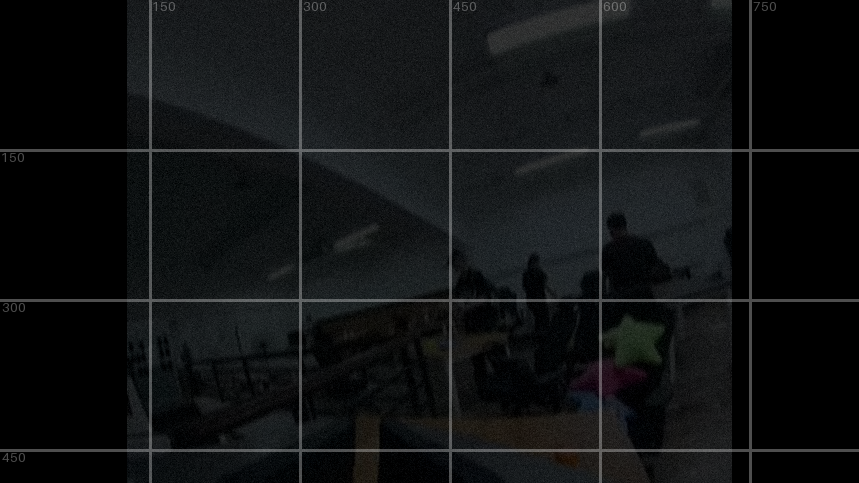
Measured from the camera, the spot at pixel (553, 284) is 5.29 metres away.
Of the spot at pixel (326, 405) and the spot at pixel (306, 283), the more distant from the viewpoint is the spot at pixel (306, 283).
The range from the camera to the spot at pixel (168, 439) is 0.13 metres.
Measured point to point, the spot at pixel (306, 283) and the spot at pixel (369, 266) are 1.72 metres apart.
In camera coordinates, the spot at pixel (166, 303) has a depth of 3.82 metres.
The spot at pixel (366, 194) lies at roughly 2.06 metres from the camera.
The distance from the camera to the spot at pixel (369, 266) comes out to 6.43 metres.
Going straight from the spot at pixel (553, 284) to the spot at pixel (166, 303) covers 8.90 metres.
